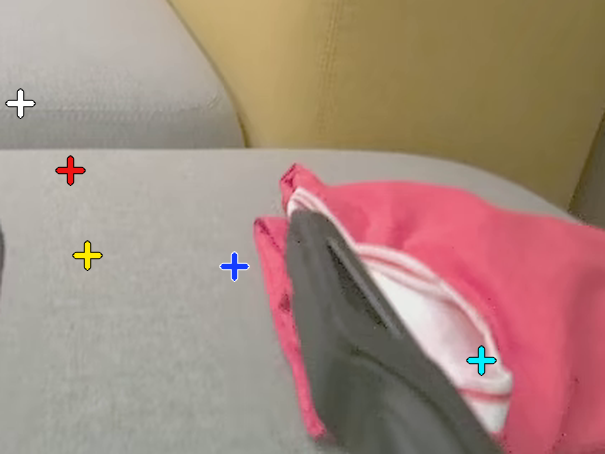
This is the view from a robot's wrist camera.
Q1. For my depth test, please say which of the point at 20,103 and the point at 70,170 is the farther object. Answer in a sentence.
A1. The point at 20,103 is the farther one.

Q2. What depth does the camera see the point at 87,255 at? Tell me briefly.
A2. Depth: 33 centimetres.

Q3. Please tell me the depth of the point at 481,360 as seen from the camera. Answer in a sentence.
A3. The camera is 29 centimetres from the point at 481,360.

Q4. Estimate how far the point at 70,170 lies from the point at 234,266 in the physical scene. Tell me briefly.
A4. 14 centimetres or so.

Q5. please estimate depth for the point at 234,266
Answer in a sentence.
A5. That's 35 centimetres.

